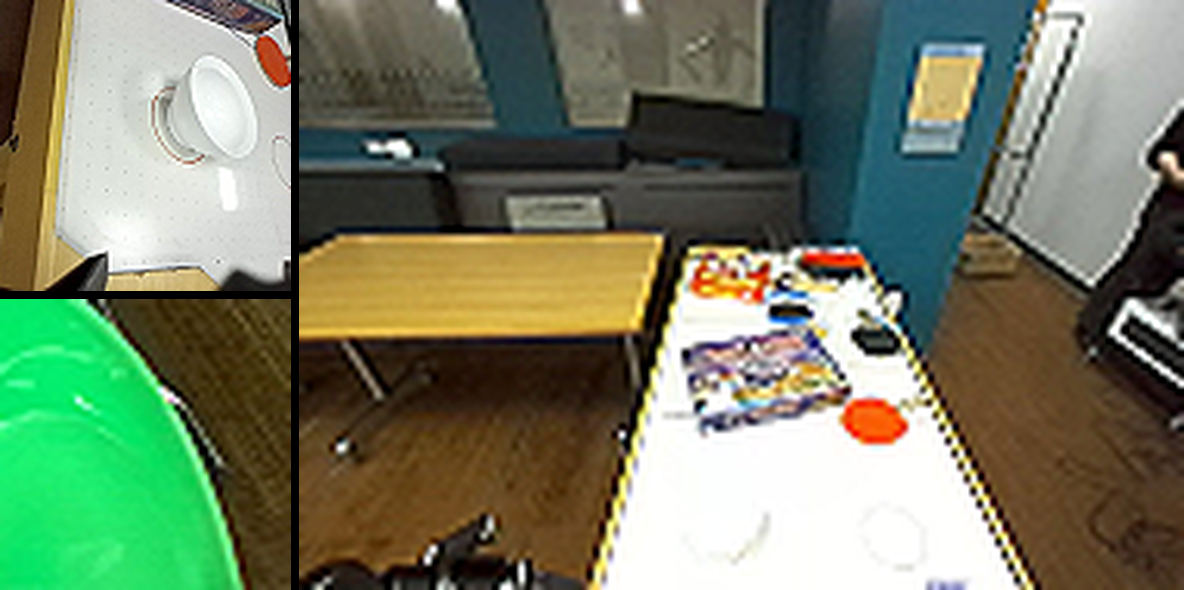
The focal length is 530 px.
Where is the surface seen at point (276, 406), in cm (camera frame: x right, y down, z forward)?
(21.4, -6.3, 86.4)

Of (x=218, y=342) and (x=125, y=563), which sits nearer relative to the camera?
(x=125, y=563)

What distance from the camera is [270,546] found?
87.3 cm

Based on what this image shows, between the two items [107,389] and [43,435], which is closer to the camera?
[107,389]

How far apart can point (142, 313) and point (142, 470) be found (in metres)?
0.809

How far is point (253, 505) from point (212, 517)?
0.765 m

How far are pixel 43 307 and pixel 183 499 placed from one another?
71 millimetres

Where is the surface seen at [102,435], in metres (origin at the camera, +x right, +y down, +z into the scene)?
(-0.015, -0.003, 0.177)

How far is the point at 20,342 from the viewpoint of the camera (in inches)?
6.80

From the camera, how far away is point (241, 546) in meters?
0.887

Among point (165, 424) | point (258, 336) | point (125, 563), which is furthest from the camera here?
point (258, 336)

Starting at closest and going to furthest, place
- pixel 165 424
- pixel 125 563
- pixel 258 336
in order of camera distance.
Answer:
pixel 165 424
pixel 125 563
pixel 258 336

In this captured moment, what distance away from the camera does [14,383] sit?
18.6cm

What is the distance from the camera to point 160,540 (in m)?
0.170

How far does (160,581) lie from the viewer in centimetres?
17.0

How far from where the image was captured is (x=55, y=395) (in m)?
0.182

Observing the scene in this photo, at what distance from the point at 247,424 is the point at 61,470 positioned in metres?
0.725

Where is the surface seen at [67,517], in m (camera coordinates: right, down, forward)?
(-0.027, 0.025, 0.182)

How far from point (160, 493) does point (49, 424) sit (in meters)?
0.049

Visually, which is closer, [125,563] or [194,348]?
[125,563]

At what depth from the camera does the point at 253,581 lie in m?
0.883

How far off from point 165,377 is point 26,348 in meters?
0.696

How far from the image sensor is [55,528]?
0.184 metres
